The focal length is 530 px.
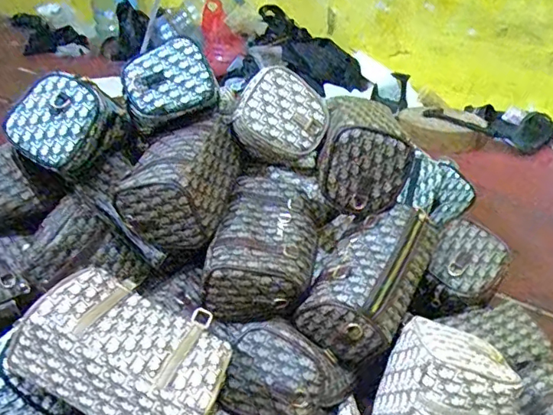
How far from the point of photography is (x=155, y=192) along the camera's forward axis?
757mm

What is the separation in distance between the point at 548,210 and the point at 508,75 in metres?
0.88

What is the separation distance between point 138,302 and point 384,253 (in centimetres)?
34.7

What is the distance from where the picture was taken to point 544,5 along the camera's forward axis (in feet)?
6.52

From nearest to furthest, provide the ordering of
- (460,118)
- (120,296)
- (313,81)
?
(120,296)
(460,118)
(313,81)

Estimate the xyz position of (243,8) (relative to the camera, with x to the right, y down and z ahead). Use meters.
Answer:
(-0.172, -1.030, 2.712)

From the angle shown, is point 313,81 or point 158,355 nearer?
point 158,355

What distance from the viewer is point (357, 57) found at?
2588mm

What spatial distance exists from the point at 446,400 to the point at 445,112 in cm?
174.4

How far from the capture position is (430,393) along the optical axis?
62.4cm

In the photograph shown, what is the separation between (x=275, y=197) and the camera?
2.824ft

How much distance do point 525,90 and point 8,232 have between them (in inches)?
79.60

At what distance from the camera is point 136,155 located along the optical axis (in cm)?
93.0

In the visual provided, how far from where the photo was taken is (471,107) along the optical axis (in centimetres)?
230.7

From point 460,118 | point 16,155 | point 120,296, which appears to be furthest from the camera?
point 460,118

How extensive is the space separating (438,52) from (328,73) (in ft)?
1.93

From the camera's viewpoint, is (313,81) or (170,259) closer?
(170,259)

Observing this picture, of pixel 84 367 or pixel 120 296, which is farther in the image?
pixel 120 296

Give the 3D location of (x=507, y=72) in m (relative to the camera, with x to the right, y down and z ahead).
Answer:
(0.958, -0.561, 2.179)

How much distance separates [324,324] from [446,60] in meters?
1.84

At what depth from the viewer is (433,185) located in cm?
111.5

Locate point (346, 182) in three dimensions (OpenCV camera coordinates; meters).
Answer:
(0.105, -0.037, 0.784)

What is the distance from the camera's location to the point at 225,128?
0.90 m
